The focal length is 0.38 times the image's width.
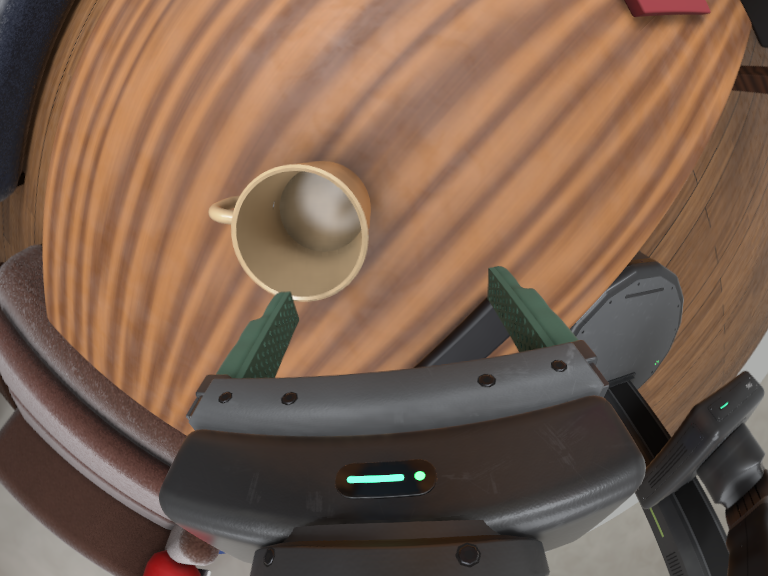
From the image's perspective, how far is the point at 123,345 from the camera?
35.8cm

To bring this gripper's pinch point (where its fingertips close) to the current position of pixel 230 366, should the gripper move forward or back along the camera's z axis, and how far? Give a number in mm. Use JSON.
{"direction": "back", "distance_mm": 60}

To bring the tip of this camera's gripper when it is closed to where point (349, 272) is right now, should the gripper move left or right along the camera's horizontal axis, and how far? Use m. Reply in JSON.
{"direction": "left", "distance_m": 0.027}

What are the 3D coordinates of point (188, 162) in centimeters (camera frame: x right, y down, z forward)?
(-20.5, -13.2, 24.3)

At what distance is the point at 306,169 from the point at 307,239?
0.12 meters

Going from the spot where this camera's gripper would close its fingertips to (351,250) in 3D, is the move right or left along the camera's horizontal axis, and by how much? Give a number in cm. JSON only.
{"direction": "left", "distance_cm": 3.1}

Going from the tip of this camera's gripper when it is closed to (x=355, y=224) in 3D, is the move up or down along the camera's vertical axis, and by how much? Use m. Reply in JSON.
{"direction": "up", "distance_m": 0.064}

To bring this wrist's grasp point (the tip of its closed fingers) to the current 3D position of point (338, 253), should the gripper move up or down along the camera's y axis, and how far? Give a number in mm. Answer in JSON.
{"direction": "up", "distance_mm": 36}

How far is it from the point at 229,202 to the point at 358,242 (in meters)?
0.12

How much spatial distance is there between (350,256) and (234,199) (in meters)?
0.12

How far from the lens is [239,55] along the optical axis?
0.20 meters

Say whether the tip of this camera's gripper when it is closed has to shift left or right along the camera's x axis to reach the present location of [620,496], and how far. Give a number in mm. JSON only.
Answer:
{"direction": "right", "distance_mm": 43}

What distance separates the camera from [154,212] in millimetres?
265

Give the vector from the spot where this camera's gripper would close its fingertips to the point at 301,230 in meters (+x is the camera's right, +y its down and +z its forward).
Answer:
(-0.084, -0.060, 0.112)

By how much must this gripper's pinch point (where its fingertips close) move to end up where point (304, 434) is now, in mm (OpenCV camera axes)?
(-22, 30, -102)

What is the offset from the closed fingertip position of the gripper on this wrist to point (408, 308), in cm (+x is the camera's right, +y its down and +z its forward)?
(2.3, 1.9, 15.8)

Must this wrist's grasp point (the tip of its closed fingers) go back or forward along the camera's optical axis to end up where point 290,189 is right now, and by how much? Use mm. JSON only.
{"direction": "forward", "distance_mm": 93}

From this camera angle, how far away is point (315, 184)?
0.26 metres

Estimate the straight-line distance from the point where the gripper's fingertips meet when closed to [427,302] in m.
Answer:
0.16

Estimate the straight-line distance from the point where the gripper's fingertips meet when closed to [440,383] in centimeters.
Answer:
9.7
